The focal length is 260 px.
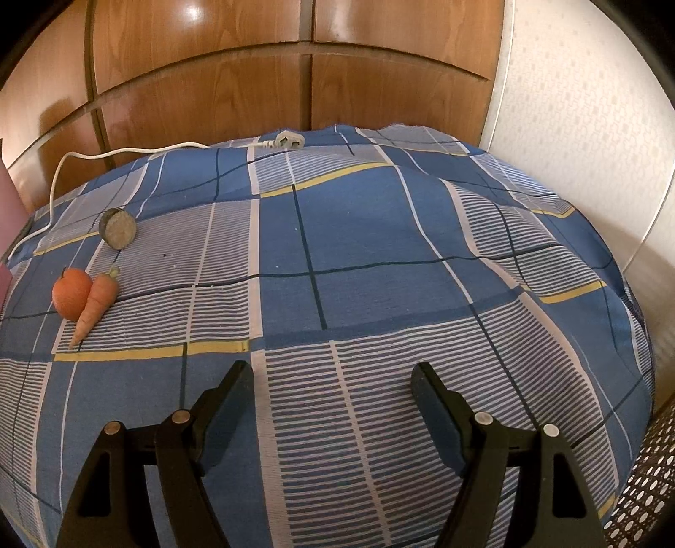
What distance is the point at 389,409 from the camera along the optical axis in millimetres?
108

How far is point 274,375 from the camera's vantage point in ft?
0.386

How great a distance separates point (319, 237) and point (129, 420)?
17.3cm

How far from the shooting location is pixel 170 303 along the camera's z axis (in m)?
0.143

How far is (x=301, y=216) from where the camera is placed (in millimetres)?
207

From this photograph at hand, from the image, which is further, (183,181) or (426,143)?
(426,143)

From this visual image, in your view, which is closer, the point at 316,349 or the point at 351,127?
the point at 316,349

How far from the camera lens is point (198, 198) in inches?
8.95

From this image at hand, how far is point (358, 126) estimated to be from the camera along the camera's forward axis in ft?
1.314

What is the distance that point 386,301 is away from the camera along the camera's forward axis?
0.152 metres

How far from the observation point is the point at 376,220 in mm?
207

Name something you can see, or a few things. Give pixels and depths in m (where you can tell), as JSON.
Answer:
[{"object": "plug", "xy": [291, 139], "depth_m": 0.283}, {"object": "carrot", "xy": [95, 306]}]

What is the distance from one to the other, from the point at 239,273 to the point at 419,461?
0.489ft

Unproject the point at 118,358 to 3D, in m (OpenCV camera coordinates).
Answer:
(-0.128, 0.039, 0.114)

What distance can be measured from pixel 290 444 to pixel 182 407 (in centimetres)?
5.6

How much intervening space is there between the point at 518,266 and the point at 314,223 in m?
0.178

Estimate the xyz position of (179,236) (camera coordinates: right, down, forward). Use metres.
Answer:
(-0.130, -0.049, 0.190)

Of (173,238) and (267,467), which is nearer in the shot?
(267,467)
